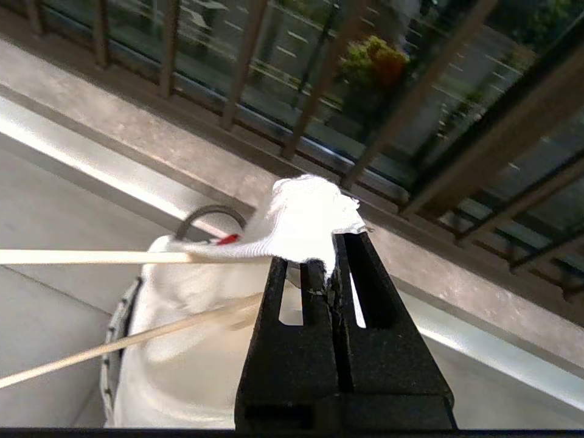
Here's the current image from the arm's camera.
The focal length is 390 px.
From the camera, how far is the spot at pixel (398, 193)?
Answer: 72.0 centimeters
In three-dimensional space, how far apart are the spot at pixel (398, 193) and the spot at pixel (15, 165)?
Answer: 84.2 centimeters
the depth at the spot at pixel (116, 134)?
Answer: 69.8 centimeters
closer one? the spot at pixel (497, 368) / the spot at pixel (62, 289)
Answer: The spot at pixel (62, 289)
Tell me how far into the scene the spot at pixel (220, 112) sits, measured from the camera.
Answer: 71.4 centimeters
